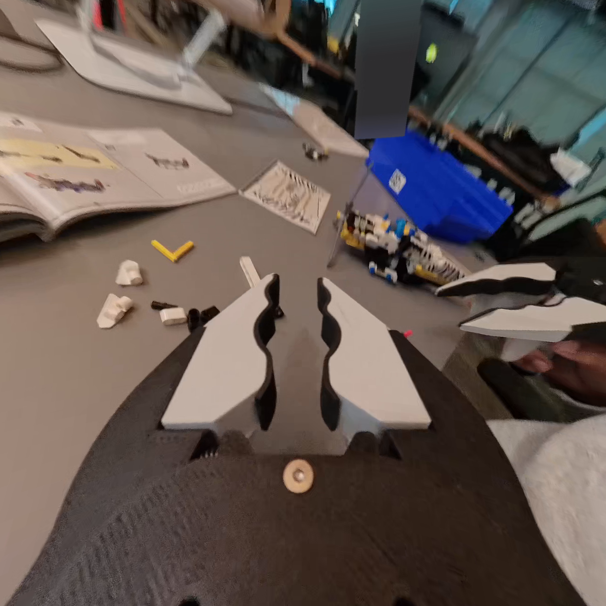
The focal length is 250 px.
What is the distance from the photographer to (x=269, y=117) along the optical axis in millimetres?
539

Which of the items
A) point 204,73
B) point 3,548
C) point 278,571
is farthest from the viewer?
point 204,73

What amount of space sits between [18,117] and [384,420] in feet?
1.12

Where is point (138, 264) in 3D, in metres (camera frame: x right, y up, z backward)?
(-0.122, 0.029, -0.189)

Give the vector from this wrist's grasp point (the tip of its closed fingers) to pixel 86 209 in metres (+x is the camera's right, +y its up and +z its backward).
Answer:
(-0.152, 0.051, -0.026)

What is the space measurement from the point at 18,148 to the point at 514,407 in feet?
2.02

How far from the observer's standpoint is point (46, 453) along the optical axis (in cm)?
11.1

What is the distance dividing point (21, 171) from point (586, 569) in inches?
16.53

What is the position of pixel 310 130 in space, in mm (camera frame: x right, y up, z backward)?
(19, 418, -614)

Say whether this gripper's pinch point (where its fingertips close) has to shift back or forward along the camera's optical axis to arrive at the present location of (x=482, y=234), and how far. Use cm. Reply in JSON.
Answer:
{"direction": "forward", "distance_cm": 40.4}

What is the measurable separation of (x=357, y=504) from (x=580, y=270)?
28.5 cm

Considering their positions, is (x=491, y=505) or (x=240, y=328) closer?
(x=491, y=505)

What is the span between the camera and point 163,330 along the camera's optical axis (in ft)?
0.55

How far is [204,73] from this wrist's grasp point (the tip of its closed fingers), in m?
0.64

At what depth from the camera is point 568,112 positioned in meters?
4.86

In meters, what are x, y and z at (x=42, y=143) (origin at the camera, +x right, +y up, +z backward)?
(-0.205, 0.126, -0.200)

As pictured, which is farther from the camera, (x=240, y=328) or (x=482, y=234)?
(x=482, y=234)

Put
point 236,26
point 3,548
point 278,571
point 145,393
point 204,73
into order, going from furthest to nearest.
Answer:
point 236,26, point 204,73, point 3,548, point 145,393, point 278,571

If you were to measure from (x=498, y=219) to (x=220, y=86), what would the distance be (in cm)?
65.8

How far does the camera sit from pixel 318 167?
480 millimetres

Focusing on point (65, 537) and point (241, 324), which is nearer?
point (65, 537)

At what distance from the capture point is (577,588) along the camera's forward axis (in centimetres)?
13.4

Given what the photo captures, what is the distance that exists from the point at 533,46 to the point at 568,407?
788.5cm

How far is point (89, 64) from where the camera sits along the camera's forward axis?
334 mm

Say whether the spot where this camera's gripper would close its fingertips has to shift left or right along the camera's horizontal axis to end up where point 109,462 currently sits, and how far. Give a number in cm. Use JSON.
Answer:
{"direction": "left", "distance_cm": 4.2}

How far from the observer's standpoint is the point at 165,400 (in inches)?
2.71

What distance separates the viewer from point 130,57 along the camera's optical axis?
1.289ft
